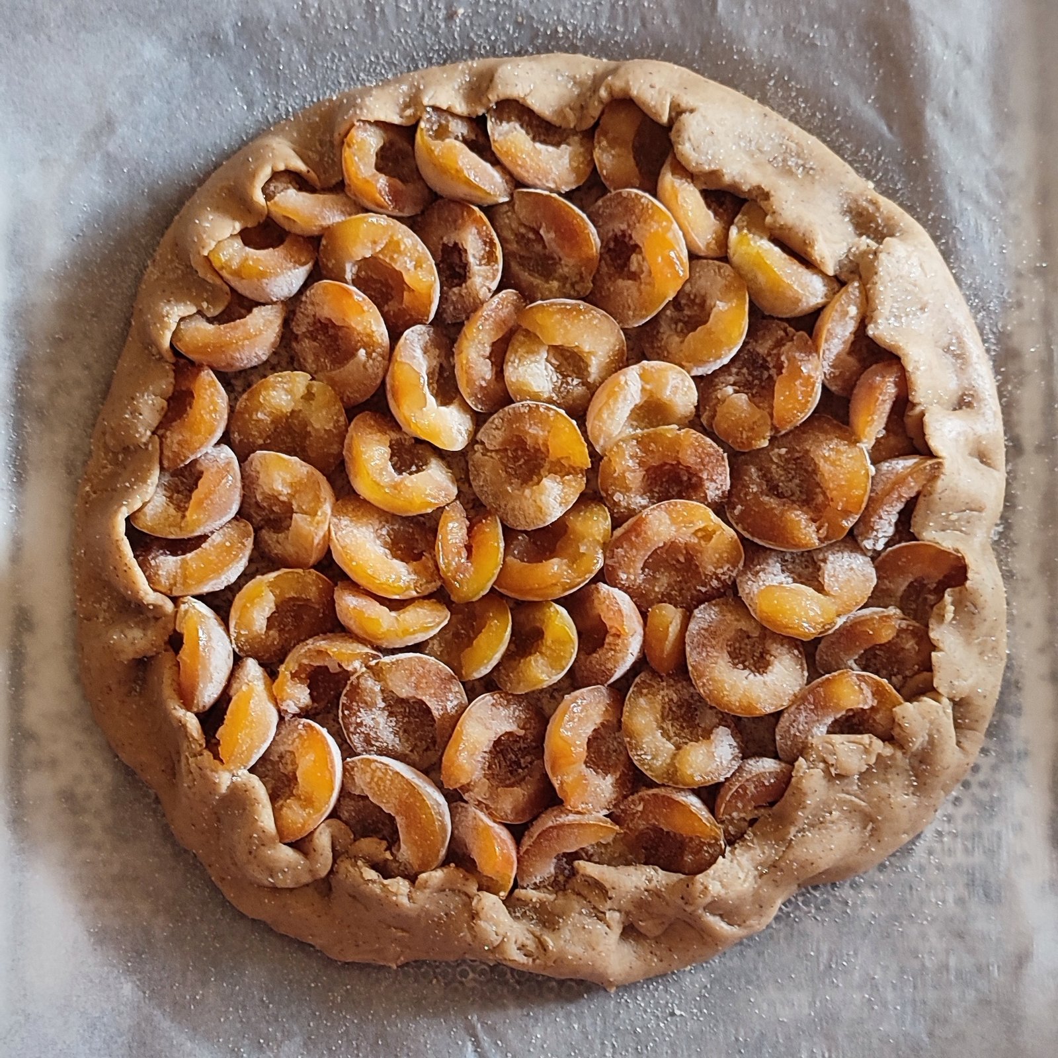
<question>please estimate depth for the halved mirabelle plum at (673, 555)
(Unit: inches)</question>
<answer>Maybe 17.1in.</answer>
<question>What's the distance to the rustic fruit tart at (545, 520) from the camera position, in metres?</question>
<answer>I'd say 0.429m.</answer>
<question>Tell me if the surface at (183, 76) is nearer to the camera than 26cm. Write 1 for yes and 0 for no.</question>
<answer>0</answer>
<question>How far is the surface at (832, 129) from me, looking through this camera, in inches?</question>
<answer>About 18.2in from the camera.</answer>
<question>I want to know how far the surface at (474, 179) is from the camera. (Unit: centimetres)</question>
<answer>I'd estimate 43.3cm.</answer>
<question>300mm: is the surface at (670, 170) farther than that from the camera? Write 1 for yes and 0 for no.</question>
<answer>1</answer>
